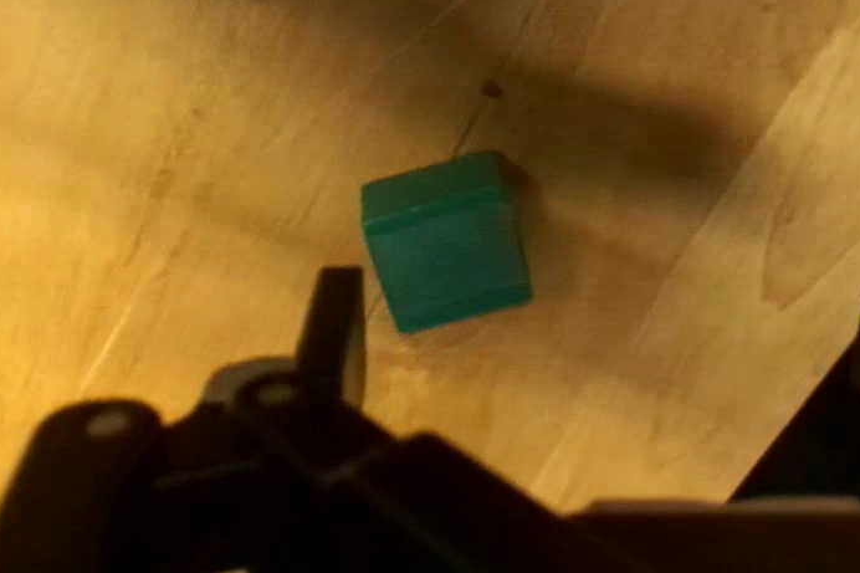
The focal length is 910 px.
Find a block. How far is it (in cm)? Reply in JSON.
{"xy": [446, 244], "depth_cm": 25.4}
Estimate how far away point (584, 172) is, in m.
0.285
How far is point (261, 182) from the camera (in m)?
0.278
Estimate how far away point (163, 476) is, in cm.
10.6
